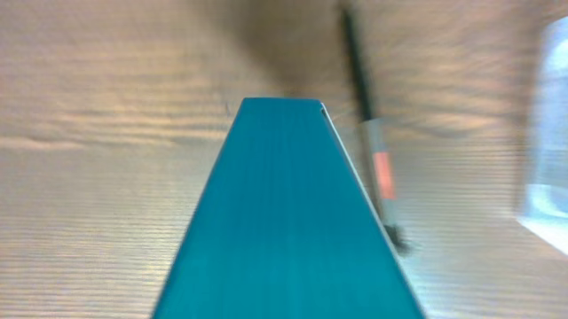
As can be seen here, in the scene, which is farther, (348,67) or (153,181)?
(153,181)

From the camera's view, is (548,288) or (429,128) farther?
(548,288)

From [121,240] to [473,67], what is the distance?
0.335 metres

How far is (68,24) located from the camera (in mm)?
228

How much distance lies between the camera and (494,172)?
0.238m

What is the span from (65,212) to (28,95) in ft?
0.346

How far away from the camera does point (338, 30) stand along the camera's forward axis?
22.1cm

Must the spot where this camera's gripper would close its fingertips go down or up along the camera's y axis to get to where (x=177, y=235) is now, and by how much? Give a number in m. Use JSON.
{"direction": "down", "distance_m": 0.034}

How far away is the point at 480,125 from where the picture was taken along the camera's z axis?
0.231 m

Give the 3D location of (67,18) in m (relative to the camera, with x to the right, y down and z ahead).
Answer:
(-0.174, -0.113, 0.227)

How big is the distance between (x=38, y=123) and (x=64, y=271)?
0.141 m

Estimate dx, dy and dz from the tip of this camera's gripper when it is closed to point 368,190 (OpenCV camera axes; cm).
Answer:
(7.2, -0.7, 15.0)

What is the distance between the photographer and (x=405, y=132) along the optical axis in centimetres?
23.5

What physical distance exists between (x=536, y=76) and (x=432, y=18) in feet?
0.309

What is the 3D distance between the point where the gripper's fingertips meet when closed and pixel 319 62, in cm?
17.4

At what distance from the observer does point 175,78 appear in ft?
0.766

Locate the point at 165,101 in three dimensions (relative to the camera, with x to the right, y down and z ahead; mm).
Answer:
(-99, -48, 237)

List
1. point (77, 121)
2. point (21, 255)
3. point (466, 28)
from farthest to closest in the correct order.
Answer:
point (21, 255), point (77, 121), point (466, 28)

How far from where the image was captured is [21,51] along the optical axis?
23.4cm

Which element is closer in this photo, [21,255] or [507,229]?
[507,229]

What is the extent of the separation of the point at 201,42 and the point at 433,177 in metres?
0.220

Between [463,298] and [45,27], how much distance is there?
42.7cm

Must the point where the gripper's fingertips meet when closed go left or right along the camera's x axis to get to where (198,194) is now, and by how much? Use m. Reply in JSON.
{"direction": "left", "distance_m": 0.076}

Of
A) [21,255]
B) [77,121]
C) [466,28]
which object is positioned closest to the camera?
[466,28]

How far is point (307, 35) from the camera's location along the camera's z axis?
0.223 meters

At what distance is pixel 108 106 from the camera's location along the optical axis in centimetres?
24.0

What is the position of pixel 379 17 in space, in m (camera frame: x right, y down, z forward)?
(0.071, -0.109, 0.219)
